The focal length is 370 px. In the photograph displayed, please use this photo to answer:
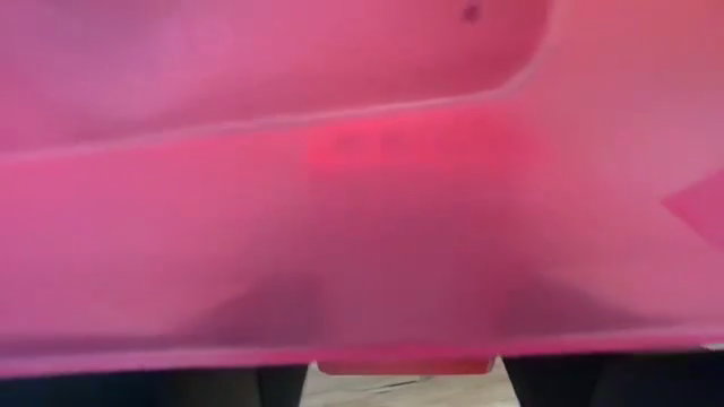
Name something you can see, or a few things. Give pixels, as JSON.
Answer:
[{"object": "small red block", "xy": [403, 365]}]

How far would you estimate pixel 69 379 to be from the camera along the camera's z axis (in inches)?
1.45

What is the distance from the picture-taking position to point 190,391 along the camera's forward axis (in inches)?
1.65

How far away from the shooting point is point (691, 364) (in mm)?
44
